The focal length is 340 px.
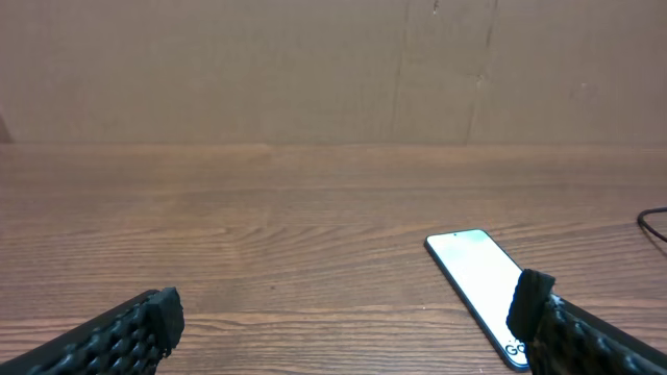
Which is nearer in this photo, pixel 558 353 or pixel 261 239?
pixel 558 353

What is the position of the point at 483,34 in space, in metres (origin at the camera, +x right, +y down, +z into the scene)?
(0.247, -0.256, 0.560)

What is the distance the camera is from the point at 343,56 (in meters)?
0.563

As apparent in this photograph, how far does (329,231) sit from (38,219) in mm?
350

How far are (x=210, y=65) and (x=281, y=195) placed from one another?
26.8 cm

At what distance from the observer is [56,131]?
0.593 metres

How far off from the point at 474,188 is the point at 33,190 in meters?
0.618

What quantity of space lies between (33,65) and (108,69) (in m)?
0.115

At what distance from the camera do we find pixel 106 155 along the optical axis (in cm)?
55.8

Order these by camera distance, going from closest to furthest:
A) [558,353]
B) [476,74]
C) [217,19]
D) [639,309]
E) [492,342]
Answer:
[558,353] < [492,342] < [639,309] < [217,19] < [476,74]

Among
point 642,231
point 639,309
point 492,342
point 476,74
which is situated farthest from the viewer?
point 476,74

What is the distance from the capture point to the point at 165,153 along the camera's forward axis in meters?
0.568

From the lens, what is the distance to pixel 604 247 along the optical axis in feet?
1.262

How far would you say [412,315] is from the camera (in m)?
0.299

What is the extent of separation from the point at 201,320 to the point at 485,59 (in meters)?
0.580

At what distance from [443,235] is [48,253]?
16.76 inches

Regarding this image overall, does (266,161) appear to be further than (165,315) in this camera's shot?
Yes

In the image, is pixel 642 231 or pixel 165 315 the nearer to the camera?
pixel 165 315

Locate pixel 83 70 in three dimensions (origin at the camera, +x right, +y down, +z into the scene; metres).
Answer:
(-0.410, -0.193, 0.548)

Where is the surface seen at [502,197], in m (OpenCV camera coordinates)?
(0.236, 0.013, 0.473)

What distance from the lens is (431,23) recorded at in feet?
1.794

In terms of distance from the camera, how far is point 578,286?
0.332m

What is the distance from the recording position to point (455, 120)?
62.8cm
